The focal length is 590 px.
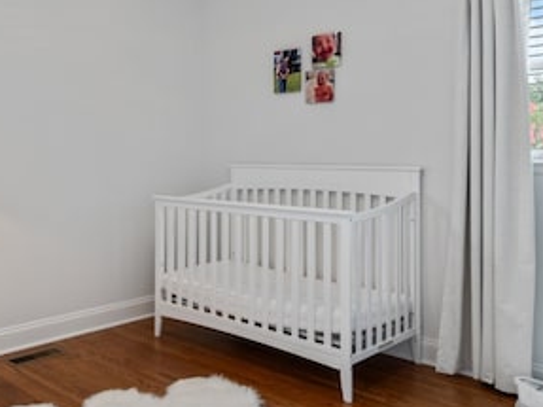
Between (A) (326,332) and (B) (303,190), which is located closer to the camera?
(A) (326,332)

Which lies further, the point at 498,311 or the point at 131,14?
the point at 131,14

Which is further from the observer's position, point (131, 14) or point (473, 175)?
point (131, 14)

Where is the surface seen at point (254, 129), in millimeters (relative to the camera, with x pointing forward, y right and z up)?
(3968, -127, 500)

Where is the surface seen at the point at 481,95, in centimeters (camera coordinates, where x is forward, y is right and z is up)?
(291, 96, 51)

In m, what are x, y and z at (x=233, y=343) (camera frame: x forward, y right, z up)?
(3.49, -0.23, -0.80)

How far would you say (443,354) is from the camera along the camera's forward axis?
10.3ft

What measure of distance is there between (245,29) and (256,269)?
1.73 metres

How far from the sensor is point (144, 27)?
150 inches

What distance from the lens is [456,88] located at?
2985mm

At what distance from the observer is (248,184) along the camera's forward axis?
12.8ft

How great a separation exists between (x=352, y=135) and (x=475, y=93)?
0.77 meters

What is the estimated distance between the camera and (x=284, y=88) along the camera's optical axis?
3.76 m

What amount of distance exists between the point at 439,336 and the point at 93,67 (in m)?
2.45

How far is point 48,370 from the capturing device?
293cm

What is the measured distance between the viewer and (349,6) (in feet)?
11.3

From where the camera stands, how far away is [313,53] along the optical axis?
11.9 feet

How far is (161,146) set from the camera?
3995 mm

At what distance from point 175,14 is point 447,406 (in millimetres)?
2882

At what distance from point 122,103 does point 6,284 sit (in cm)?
133

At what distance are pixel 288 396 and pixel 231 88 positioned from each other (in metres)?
2.14
